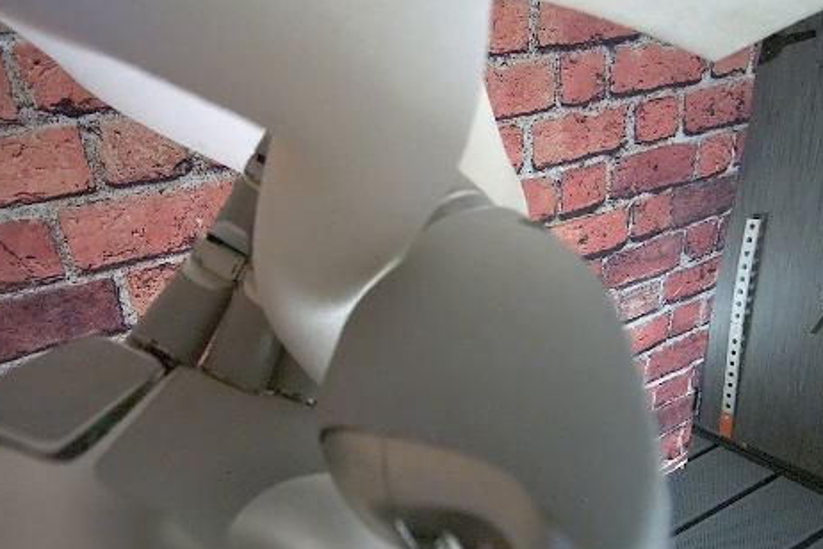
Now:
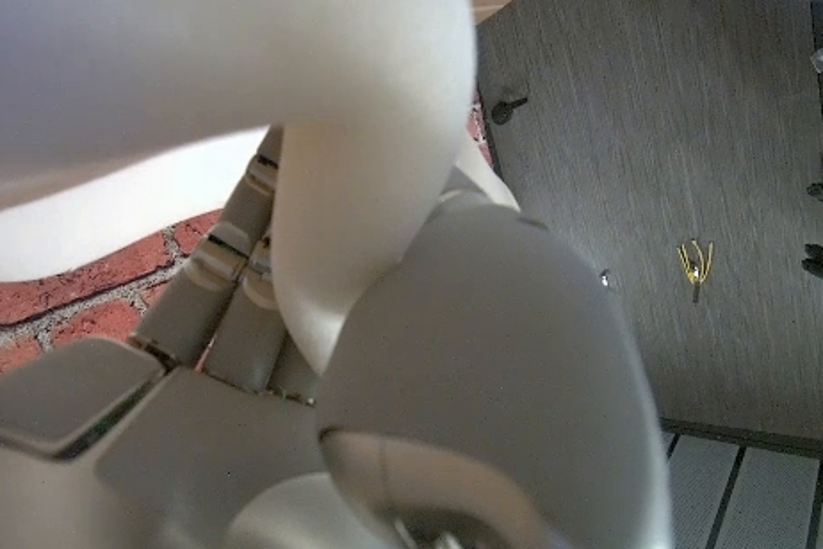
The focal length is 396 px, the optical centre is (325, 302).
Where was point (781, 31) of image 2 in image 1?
out of view
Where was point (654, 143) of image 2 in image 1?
out of view
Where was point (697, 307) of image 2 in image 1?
out of view
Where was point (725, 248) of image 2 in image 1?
out of view
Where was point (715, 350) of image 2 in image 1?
out of view
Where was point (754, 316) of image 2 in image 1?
out of view
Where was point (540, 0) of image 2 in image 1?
out of view
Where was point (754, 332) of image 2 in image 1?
out of view
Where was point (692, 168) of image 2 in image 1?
out of view
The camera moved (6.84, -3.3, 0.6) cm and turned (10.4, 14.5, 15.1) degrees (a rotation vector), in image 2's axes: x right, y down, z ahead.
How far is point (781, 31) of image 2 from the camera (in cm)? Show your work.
Same point in image 1: out of view, so can't triangulate
Depth ≈ 116.7 cm
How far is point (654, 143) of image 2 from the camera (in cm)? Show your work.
Same point in image 1: out of view, so can't triangulate
Depth ≈ 143.6 cm
